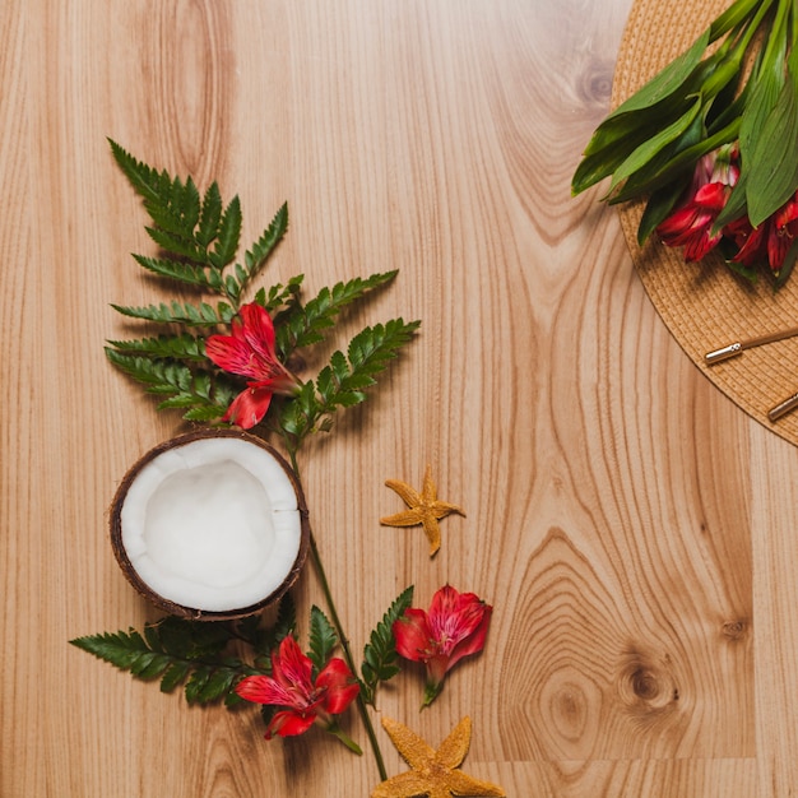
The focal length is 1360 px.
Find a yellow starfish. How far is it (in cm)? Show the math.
Location: (421, 509)
Opposite edges: (395, 479), (440, 546)
Size in the image = √((440 - 395)² + (546 - 479)²) = 81 px
Actual size ≈ 4.3 cm
Distance from the camera = focal length · actual size / size in the image = 1360 · 4.3 / 81 = 72.2 cm
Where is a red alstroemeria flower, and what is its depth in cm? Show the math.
Location: (251, 365)
Opposite edges: (244, 305), (258, 422)
Size in the image = √((258 - 244)² + (422 - 305)²) = 118 px
Actual size ≈ 6.1 cm
Distance from the camera = focal length · actual size / size in the image = 1360 · 6.1 / 118 = 70.3 cm
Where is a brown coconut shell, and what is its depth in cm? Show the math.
Location: (153, 593)
Opposite edges: (110, 524), (309, 532)
Size in the image = √((309 - 110)² + (532 - 524)²) = 199 px
Actual size ≈ 9.9 cm
Distance from the camera = focal length · actual size / size in the image = 1360 · 9.9 / 199 = 67.7 cm
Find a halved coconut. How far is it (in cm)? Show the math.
Location: (210, 524)
Opposite edges: (111, 522), (307, 527)
Size in the image = √((307 - 111)² + (527 - 522)²) = 196 px
Actual size ≈ 9.9 cm
Distance from the camera = focal length · actual size / size in the image = 1360 · 9.9 / 196 = 68.7 cm
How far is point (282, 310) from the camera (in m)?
0.734
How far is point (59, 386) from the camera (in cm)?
73.9
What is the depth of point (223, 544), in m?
0.707
